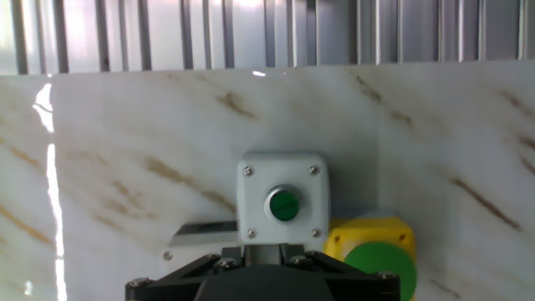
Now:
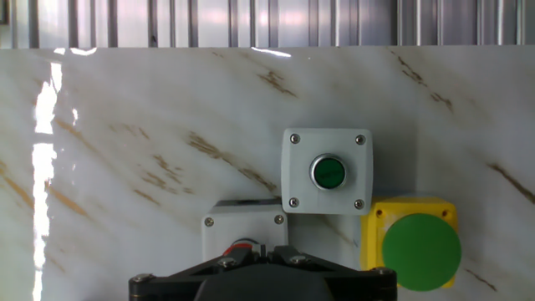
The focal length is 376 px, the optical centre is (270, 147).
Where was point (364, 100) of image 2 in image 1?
[324, 120]
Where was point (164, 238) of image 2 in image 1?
[128, 264]
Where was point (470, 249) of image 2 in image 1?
[432, 263]
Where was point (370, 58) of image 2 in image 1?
[330, 78]
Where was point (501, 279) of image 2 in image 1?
[463, 291]
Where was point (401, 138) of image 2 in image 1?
[362, 156]
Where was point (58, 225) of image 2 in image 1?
[21, 252]
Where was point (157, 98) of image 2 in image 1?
[114, 124]
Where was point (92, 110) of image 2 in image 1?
[48, 139]
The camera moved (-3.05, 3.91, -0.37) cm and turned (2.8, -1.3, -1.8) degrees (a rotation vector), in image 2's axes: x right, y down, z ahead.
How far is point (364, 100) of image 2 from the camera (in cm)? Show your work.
Same point in image 1: (324, 120)
Lens distortion: small
Corrected for the turn = (324, 120) rotated by (-2.8, 1.3, 1.8) degrees = (333, 140)
Parallax in y = 140 - 100 = 40 px
Pixels from centre = 140 - 147 = -7 px
Depth = (focal length * move down - pixels from centre * move ahead) / parallax = (376 * 3.91 - (-7) * (-0.37)) / 40 = (1470.16 - 2.59) / 40 = 1467.57 / 40 = 36.7 cm
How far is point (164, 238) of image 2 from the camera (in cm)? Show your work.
Same point in image 1: (128, 264)
Lens distortion: small
Corrected for the turn = (128, 264) rotated by (-2.8, 1.3, 1.8) degrees = (132, 279)
Parallax in y = 279 - 238 = 41 px
Pixels from centre = 279 - 147 = 132 px
Depth = (focal length * move down - pixels from centre * move ahead) / parallax = (376 * 3.91 - 132 * (-0.37)) / 41 = (1470.16 - (-48.84)) / 41 = 1519 / 41 = 37.0 cm
